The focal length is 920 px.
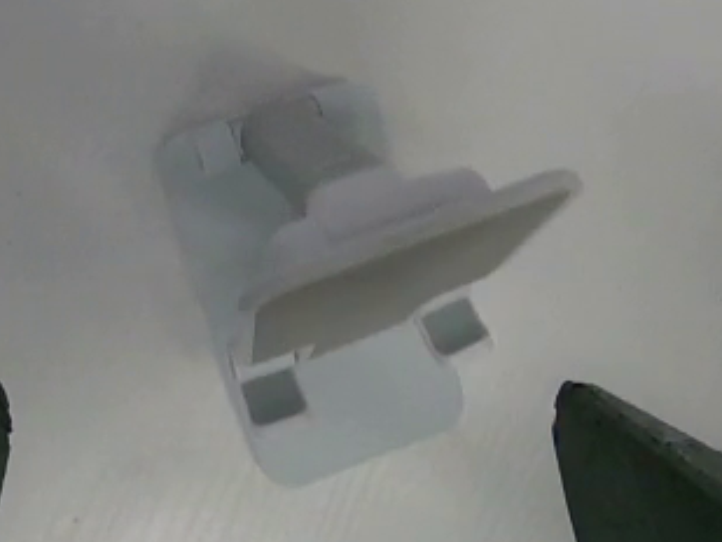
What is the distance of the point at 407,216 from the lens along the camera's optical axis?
0.552ft

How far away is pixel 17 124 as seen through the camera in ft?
0.796

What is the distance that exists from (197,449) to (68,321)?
53mm

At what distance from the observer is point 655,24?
11.41 inches

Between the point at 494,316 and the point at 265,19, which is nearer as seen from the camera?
the point at 265,19

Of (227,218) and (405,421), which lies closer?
(227,218)

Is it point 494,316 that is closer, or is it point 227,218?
point 227,218

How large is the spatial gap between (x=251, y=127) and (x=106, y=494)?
11.4 cm

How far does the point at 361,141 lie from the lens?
27.0 centimetres

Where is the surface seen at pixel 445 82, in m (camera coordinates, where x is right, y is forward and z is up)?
(0.024, 0.274, 0.055)

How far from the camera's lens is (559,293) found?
29.2 centimetres

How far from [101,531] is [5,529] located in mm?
27

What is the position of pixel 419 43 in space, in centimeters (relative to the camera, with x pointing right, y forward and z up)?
(1.7, 27.0, 6.6)

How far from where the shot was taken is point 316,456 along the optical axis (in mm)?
276

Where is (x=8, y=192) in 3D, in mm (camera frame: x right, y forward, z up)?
(-96, 244, 21)

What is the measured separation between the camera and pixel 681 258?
0.302 metres

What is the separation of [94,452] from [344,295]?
126 mm

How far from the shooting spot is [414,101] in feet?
0.892

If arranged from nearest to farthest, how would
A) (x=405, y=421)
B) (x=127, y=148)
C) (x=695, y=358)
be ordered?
(x=127, y=148), (x=405, y=421), (x=695, y=358)

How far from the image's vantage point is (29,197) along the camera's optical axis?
0.245 meters

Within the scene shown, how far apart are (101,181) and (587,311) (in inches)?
6.09

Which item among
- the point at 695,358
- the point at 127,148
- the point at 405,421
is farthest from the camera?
the point at 695,358

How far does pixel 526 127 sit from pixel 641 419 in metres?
0.170
